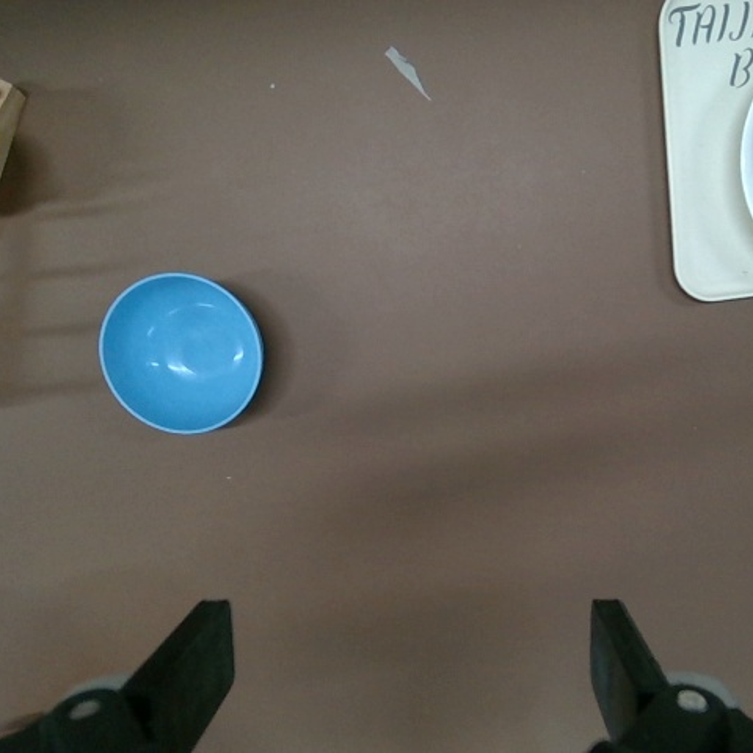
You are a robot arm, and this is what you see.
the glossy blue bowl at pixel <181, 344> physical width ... 136 millimetres
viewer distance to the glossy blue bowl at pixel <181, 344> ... 541 millimetres
